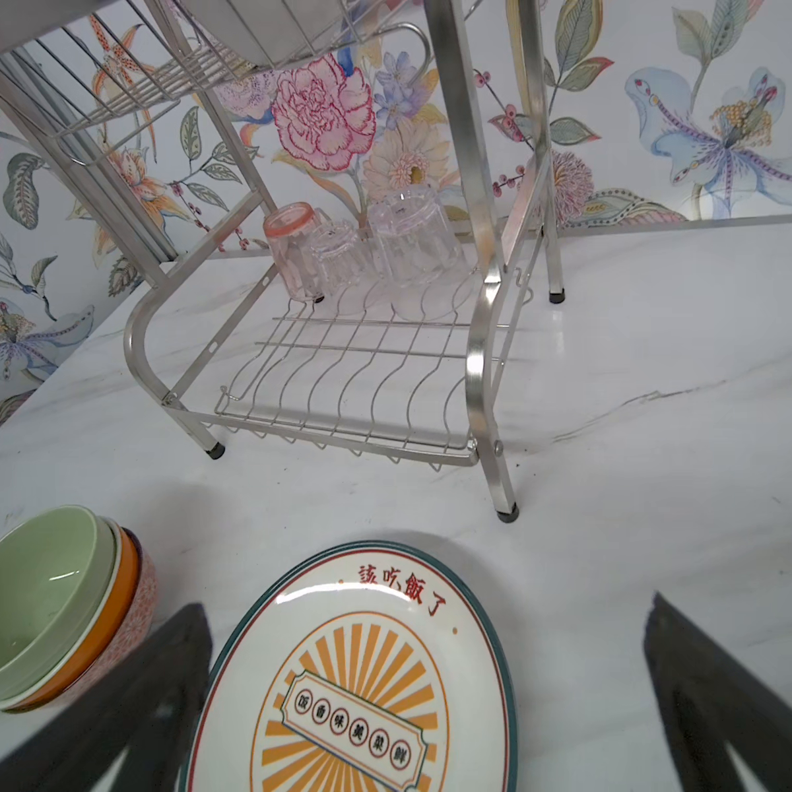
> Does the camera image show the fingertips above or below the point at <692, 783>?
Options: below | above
above
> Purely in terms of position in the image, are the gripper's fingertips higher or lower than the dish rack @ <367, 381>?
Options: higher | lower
lower
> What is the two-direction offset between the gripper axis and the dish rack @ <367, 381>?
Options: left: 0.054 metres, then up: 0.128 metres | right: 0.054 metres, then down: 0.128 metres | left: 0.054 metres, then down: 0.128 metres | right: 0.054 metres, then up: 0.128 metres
left: 0.054 metres, then down: 0.128 metres
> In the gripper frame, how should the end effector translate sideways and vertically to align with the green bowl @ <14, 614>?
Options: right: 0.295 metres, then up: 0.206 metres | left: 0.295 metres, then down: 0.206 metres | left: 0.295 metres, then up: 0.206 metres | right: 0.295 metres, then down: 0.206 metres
left: 0.295 metres, then down: 0.206 metres
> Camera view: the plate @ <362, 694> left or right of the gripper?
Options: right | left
left
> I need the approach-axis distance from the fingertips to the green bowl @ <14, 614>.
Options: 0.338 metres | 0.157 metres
0.157 metres
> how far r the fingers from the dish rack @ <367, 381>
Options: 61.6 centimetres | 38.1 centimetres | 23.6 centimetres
38.1 centimetres
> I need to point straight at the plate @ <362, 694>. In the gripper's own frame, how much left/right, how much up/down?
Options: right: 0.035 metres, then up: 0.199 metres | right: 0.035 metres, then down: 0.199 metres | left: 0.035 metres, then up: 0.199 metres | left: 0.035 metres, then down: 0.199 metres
left: 0.035 metres, then down: 0.199 metres
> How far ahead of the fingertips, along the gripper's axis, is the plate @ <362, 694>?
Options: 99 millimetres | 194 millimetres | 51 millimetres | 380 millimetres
99 millimetres
